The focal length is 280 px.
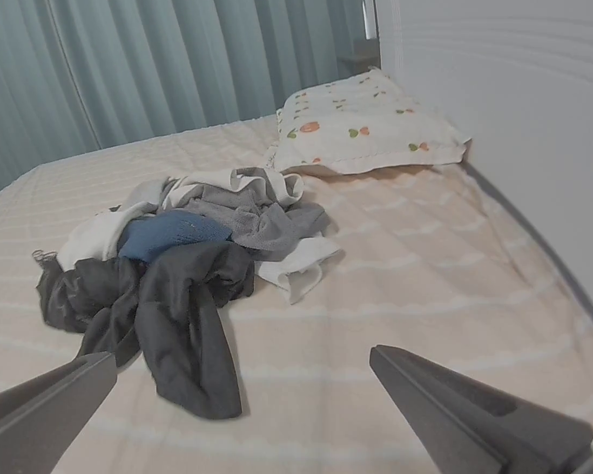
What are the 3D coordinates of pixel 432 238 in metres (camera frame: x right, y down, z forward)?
(0.209, 0.005, 0.421)

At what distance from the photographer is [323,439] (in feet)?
0.739

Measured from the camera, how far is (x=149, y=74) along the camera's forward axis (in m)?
1.261

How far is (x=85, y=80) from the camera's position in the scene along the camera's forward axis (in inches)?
48.34

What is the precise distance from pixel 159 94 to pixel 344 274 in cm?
152.3

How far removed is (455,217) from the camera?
44.8 cm

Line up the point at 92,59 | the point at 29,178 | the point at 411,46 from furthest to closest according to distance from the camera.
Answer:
the point at 92,59
the point at 29,178
the point at 411,46

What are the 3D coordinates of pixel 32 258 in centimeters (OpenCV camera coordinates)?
(-61.3, 6.4, 47.4)

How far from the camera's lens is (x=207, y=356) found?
0.276 meters

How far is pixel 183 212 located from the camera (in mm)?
382

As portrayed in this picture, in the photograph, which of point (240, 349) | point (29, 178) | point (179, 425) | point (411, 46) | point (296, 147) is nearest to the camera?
point (179, 425)

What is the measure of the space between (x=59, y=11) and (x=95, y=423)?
203.5cm

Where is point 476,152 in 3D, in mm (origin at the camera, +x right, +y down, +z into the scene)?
(351, -152, 491)

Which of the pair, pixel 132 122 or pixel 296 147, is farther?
pixel 132 122

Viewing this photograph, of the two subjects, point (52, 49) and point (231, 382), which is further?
point (52, 49)

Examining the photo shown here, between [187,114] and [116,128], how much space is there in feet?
1.686

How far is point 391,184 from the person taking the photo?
0.553 metres

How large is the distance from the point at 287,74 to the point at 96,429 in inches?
61.55

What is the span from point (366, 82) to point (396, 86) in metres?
0.120

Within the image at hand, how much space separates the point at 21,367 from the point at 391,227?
2.011 feet

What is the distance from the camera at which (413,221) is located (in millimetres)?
459

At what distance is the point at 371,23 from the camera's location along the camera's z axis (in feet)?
3.524
